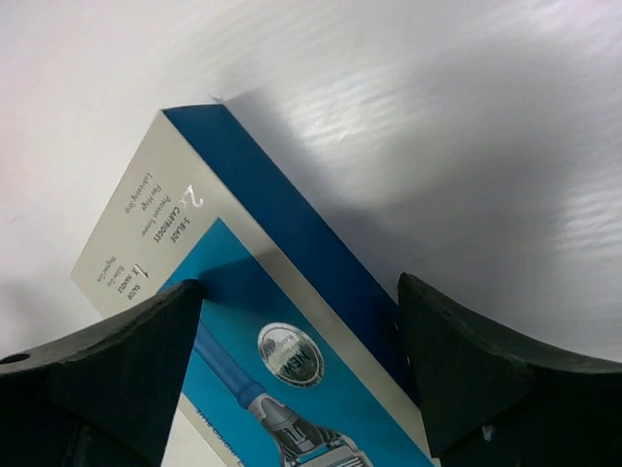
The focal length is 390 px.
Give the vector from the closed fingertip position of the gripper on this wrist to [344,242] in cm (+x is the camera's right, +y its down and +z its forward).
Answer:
(1.8, -1.7, 0.5)

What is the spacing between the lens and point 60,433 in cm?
6.6

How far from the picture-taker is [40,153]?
22.2 centimetres

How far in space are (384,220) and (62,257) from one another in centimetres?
22.4

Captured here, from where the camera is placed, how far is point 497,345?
8.0 cm

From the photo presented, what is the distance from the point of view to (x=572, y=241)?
11.8 centimetres

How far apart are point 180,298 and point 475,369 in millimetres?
89

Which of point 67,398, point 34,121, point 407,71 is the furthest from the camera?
point 34,121

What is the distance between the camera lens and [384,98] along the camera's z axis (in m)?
0.127

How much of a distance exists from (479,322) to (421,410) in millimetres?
42

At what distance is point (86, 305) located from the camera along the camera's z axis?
26.3cm

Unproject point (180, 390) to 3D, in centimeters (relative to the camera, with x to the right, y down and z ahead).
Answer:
(-4.3, 5.0, 12.4)

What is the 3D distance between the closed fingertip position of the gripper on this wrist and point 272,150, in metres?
0.055

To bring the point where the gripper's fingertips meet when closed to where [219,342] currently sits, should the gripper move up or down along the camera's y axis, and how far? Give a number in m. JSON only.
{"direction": "down", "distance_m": 0.025}

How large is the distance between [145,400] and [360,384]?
7.1 cm

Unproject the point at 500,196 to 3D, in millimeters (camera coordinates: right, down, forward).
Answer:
(60, -13, 122)

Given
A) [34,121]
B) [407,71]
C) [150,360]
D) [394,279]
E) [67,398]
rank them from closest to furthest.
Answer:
[67,398] → [150,360] → [407,71] → [394,279] → [34,121]

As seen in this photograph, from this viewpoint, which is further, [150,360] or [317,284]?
[317,284]

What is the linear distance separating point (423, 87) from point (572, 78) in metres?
0.040

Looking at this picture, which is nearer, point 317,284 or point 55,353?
point 55,353

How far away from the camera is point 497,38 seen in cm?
10.7

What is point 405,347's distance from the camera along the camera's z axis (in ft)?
0.467

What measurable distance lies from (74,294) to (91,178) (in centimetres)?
10.1

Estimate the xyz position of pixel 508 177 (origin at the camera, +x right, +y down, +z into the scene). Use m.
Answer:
(0.061, -0.018, 0.119)

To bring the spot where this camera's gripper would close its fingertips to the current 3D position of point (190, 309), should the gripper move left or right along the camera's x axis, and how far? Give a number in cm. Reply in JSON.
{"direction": "left", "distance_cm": 3.7}

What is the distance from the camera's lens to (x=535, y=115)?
0.361 ft

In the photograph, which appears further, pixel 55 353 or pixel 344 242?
pixel 344 242
